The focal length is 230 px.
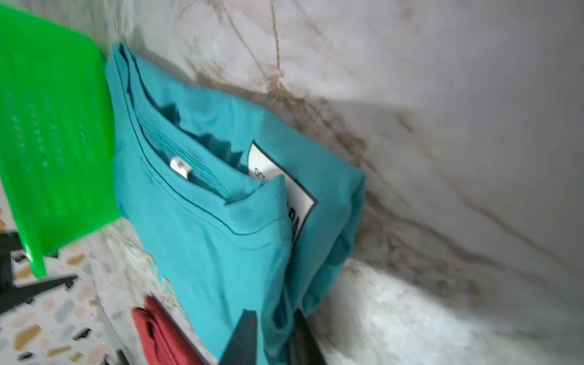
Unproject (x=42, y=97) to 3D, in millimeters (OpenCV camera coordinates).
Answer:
(-216, -69, 186)

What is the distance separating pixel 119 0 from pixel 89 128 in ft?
0.373

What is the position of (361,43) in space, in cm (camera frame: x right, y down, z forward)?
(2.5, -4.7, 8.9)

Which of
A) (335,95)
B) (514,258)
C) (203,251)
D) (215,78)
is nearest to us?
(514,258)

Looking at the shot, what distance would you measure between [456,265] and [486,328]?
0.021 metres

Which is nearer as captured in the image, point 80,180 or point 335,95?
point 335,95

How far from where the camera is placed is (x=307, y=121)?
0.354 ft

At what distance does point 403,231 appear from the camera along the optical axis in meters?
0.092

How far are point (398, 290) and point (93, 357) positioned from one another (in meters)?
1.002

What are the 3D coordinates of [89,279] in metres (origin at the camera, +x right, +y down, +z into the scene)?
(-0.594, 0.267, 0.632)

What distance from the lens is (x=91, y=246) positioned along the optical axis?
522 millimetres

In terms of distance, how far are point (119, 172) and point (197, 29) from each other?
17.7 cm

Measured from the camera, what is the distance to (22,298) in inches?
8.05

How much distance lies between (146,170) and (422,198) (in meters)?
0.202

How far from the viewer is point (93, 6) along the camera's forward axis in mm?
237

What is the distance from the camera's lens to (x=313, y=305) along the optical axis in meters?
0.111

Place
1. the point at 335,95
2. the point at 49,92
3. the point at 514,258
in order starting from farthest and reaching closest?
1. the point at 49,92
2. the point at 335,95
3. the point at 514,258

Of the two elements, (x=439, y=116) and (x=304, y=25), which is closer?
(x=439, y=116)

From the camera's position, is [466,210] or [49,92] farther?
[49,92]

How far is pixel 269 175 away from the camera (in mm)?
111

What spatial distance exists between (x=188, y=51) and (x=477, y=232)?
175mm

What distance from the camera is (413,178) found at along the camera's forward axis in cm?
8.7

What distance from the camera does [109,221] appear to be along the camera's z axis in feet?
0.836
